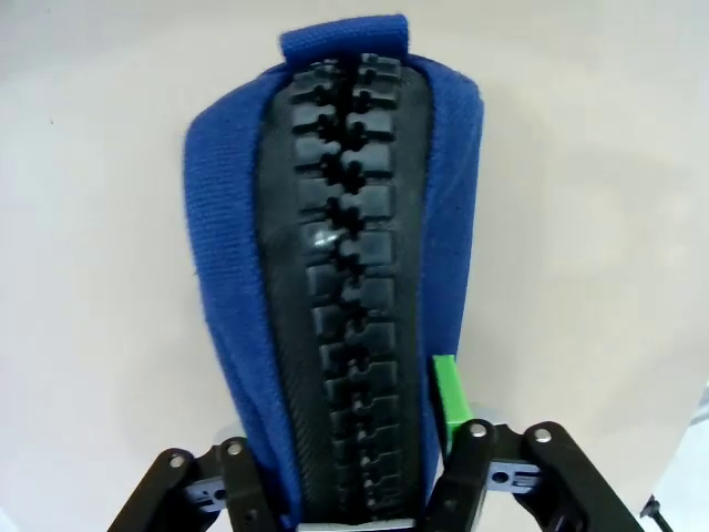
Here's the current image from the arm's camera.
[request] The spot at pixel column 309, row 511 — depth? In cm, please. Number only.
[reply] 8.2
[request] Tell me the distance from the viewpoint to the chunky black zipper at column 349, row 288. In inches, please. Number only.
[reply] 2.9
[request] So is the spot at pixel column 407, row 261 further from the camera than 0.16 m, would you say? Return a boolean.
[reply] False
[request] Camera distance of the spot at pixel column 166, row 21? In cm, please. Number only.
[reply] 12.9
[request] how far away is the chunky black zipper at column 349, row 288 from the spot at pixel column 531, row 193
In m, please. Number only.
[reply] 0.131
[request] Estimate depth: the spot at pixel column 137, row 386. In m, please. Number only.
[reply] 0.177
